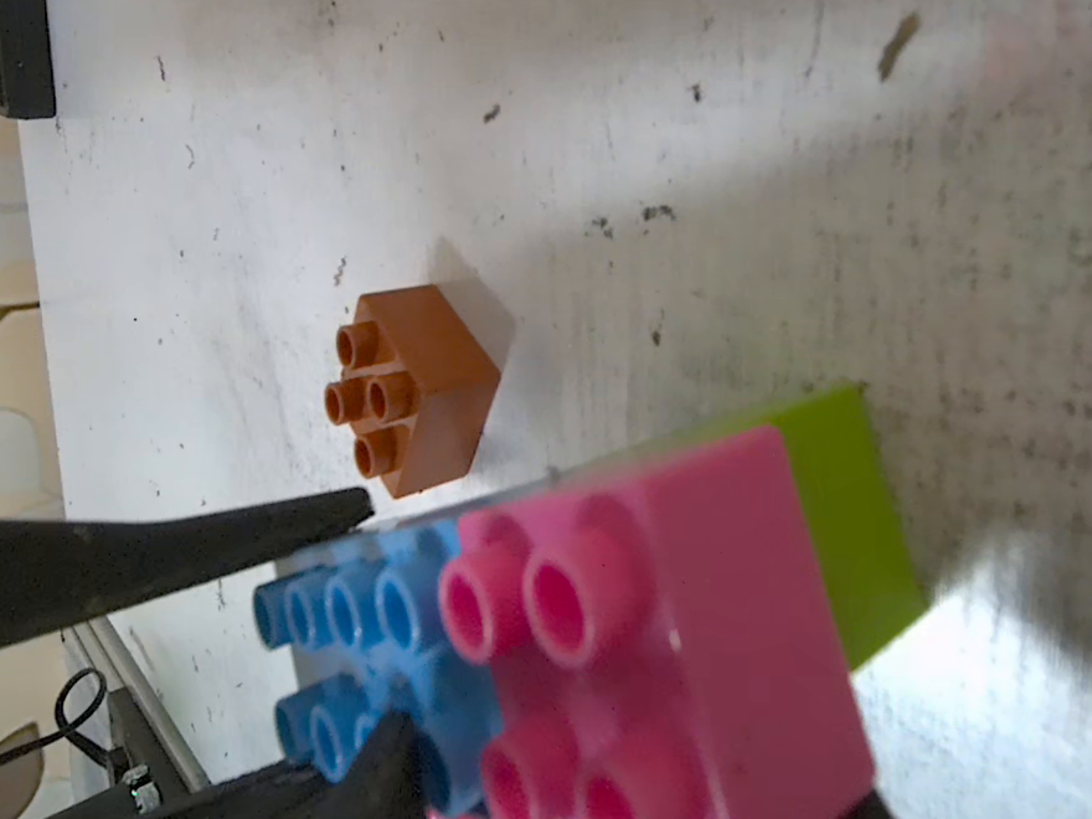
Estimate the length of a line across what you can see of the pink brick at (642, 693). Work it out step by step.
Real span ~ 3.4 cm
Edge pixels: (501, 734), (837, 639)
Span in pixels = sqrt((837 - 501)**2 + (734 - 639)**2) = 349 px
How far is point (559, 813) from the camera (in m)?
0.078
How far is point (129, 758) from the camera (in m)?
0.454
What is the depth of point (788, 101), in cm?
11.8
